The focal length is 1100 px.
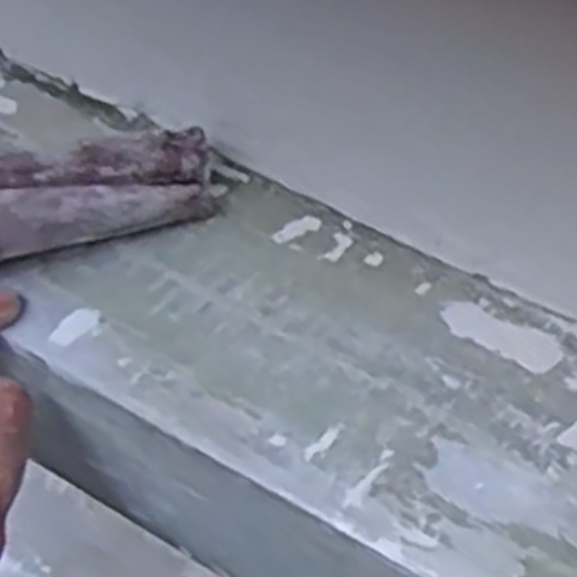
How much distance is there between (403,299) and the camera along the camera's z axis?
308mm

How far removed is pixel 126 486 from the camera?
0.323 meters

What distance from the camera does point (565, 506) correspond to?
265 millimetres

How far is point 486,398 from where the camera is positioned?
11.21 inches

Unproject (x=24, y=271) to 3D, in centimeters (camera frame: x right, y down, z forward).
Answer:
(-7.5, -0.5, 30.9)

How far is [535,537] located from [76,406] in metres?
0.126

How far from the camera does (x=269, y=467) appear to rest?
271mm

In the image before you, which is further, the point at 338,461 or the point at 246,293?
the point at 246,293

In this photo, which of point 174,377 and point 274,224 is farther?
point 274,224

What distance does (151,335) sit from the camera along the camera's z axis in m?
0.297

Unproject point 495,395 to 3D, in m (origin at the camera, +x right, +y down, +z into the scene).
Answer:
(0.053, 0.028, 0.286)

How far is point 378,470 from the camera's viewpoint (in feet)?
0.891

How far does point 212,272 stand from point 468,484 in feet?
0.308

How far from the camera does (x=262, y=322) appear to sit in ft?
0.982

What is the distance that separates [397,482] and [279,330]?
5.5cm

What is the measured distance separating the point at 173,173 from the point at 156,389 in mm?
67

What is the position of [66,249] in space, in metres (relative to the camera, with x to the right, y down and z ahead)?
(-0.063, -0.011, 0.310)

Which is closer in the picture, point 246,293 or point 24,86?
point 246,293

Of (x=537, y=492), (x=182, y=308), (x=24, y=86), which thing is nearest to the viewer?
(x=537, y=492)

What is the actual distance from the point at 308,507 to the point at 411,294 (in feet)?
0.242

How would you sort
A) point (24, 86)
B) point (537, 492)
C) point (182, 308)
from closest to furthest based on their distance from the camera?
1. point (537, 492)
2. point (182, 308)
3. point (24, 86)

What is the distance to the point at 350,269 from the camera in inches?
12.36

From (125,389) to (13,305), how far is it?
1.69 inches
